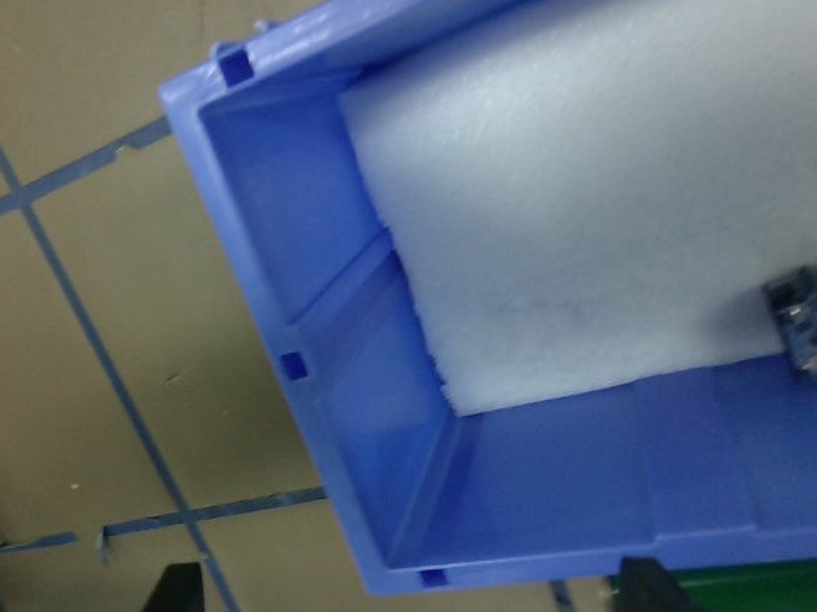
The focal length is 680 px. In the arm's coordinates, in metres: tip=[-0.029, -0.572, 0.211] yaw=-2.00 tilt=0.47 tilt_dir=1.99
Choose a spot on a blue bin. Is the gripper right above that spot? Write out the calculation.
Blue bin: at (688, 469)
Going straight down, the gripper lands at: (501, 294)
Gap right in the picture ≈ 0.079 m
Gap up in the picture ≈ -0.031 m
Picture right, in the arm's axes = (cos(yaw), sin(yaw)) = (cos(-2.00), sin(-2.00)) = (-0.416, -0.909)
Picture up, in the arm's axes = (-sin(yaw), cos(yaw)) = (0.909, -0.416)
Move = gap right · picture right + gap up · picture up = 0.079 · (-0.416, -0.909) + (-0.031) · (0.909, -0.416) = (-0.061, -0.059) m
Target = tip + move = (-0.029, -0.572) + (-0.061, -0.059) = (-0.090, -0.631) m
Distance to move = √((-0.061)² + (-0.059)²) = 0.085 m
Lined up (within 0.02 m)? 0.085 ≥ 0.02, so no
